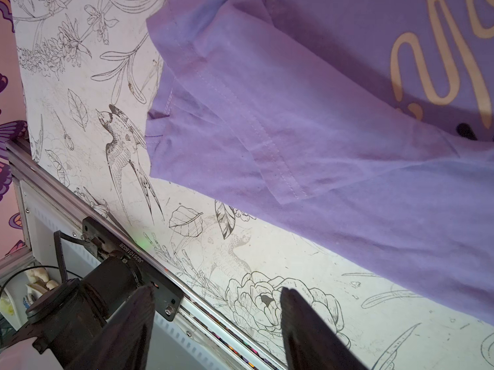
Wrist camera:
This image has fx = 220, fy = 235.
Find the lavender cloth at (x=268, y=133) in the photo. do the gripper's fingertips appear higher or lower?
lower
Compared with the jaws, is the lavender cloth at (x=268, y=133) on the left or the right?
right
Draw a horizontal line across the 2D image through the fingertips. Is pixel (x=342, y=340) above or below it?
below
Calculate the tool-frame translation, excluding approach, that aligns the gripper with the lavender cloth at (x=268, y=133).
4.0 cm right / 3.6 cm up
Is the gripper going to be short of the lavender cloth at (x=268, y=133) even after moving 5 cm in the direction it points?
yes
